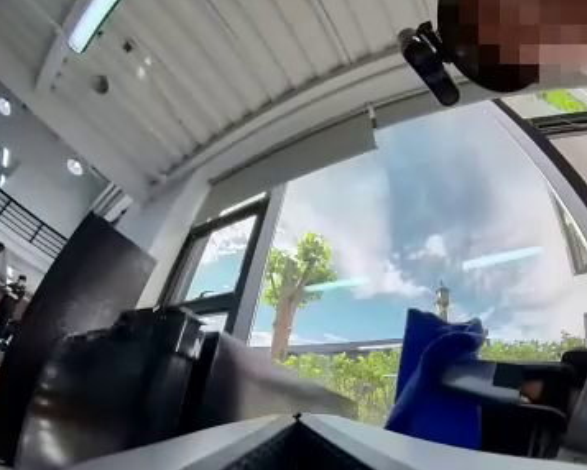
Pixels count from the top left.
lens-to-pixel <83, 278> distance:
0.86 m
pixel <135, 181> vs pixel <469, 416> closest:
pixel <469, 416>
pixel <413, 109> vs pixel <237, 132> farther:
pixel <237, 132>
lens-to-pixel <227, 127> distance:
2.69 m
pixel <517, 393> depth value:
0.11 m
